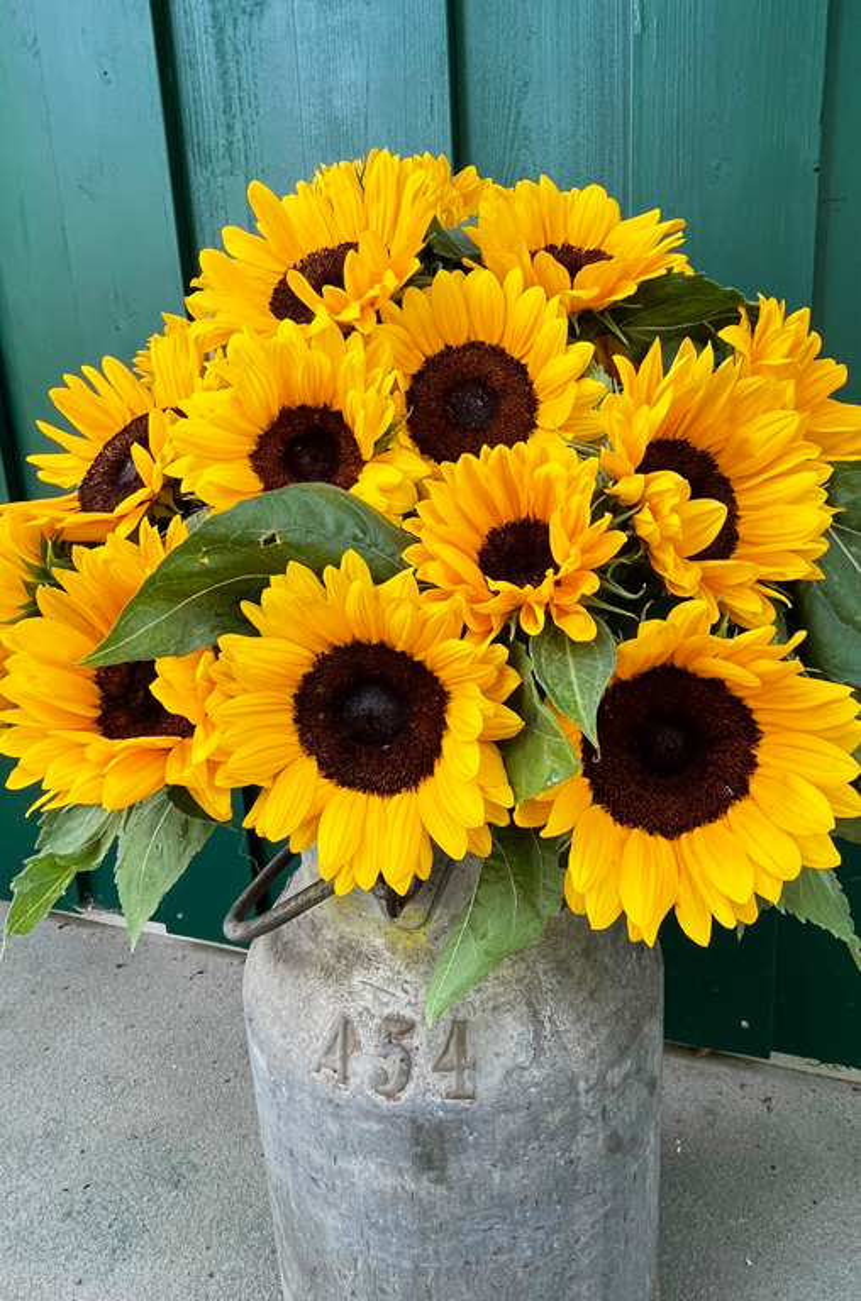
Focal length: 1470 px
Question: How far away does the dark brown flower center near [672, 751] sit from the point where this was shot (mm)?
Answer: 629 mm

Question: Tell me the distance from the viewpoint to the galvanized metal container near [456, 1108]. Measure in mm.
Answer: 775 mm

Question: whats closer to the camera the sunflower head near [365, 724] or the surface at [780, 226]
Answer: the sunflower head near [365, 724]

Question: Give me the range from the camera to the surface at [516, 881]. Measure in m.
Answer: 0.668 m

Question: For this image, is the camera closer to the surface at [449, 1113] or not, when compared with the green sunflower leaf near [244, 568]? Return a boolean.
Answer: false

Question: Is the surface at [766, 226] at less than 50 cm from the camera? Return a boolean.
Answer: false

